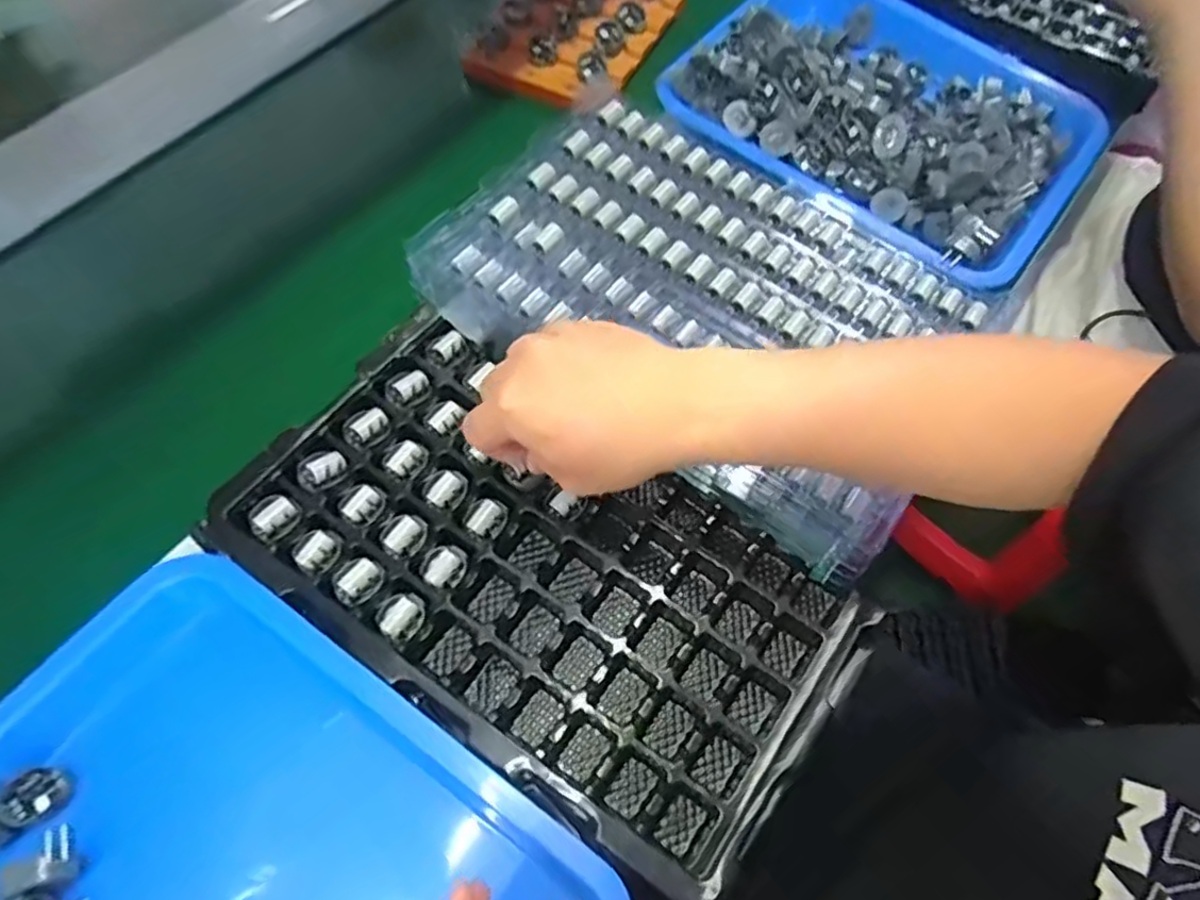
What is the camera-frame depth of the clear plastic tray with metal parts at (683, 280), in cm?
46.3
